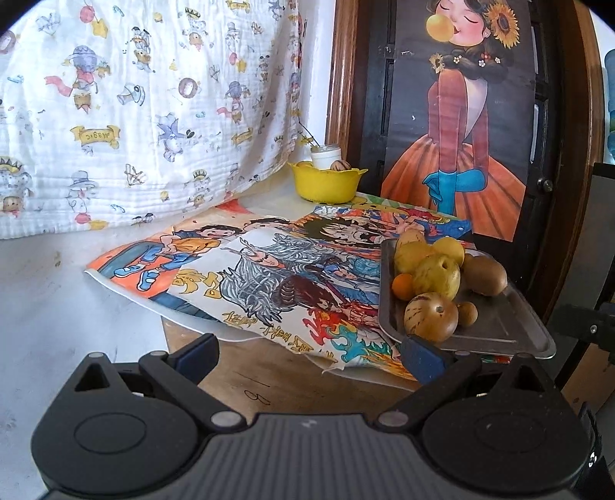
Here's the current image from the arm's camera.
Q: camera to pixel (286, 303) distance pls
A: The depth is 26.6 centimetres.
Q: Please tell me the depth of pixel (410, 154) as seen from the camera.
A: Looks like 96.9 centimetres.
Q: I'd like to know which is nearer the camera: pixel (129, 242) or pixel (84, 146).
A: Pixel (84, 146) is the nearer one.
